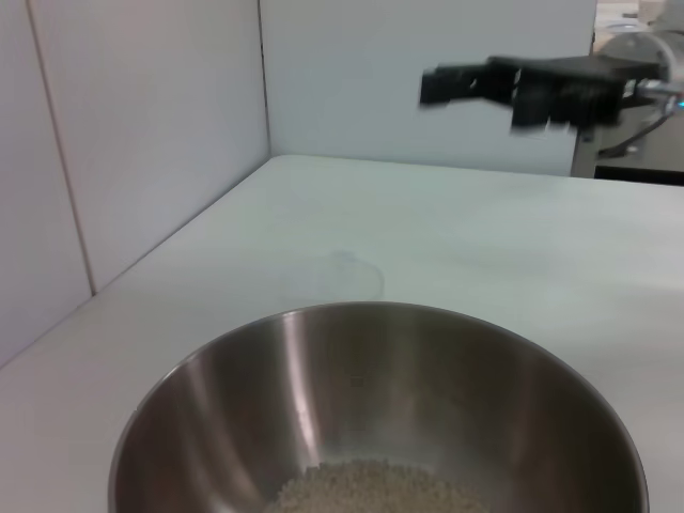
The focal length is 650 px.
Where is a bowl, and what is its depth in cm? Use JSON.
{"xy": [373, 373], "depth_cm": 40.1}
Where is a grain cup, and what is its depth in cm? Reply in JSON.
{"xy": [343, 273], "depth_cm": 60.6}
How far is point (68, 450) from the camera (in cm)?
41.3
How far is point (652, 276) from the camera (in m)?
0.58
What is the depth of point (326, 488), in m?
0.38
